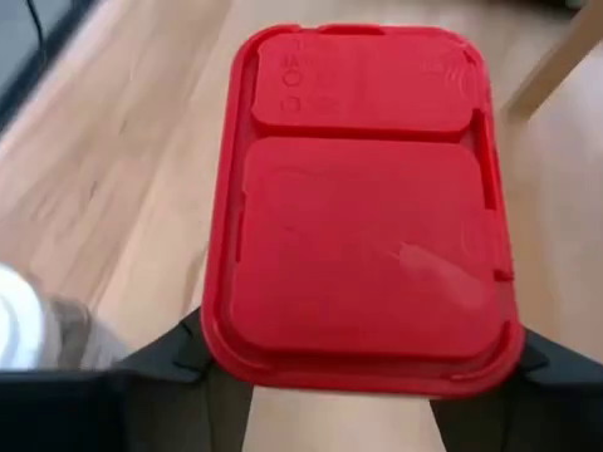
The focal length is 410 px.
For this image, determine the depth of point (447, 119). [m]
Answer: Roughly 0.063 meters
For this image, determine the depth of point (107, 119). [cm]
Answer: Roughly 26.2 centimeters
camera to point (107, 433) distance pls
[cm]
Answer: Roughly 3.7 centimeters
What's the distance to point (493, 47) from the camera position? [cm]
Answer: Roughly 35.8 centimeters
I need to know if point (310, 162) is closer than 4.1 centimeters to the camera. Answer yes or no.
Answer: No
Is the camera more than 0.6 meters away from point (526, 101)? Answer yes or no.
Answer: No
